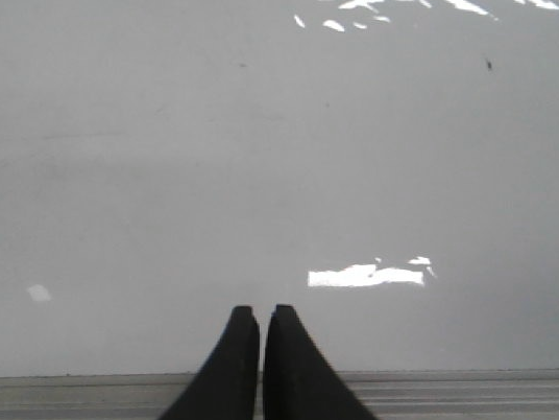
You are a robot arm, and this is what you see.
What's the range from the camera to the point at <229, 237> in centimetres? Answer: 16.6 centimeters.
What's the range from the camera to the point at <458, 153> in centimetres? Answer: 16.6 centimeters.
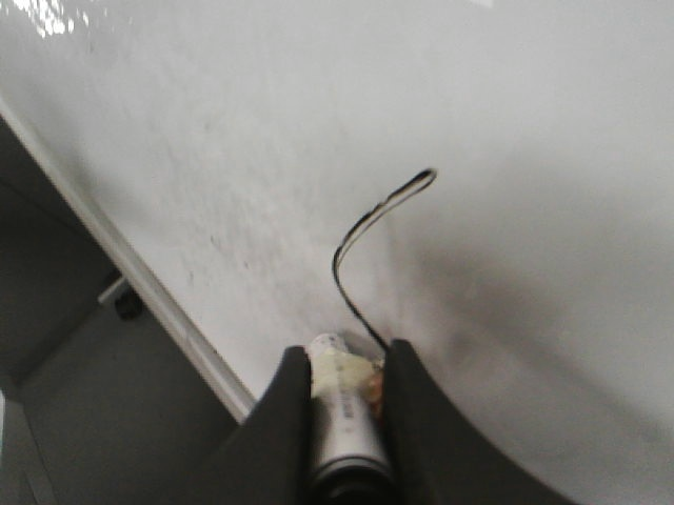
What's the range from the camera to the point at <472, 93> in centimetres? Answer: 14.2 centimeters.
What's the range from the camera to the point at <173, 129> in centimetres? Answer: 24.1 centimeters.
